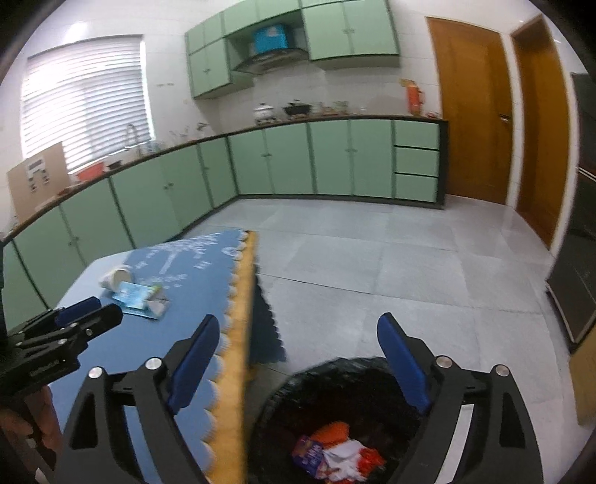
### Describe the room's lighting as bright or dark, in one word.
Bright

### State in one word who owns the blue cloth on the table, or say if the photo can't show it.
Unknown

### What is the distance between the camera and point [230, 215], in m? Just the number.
2.1

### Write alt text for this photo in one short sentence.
Black and blue grippers reach toward a table with a blue cloth and a lined trash bin in a kitchen with green cabinets.

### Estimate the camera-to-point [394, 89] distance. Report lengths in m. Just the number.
1.7

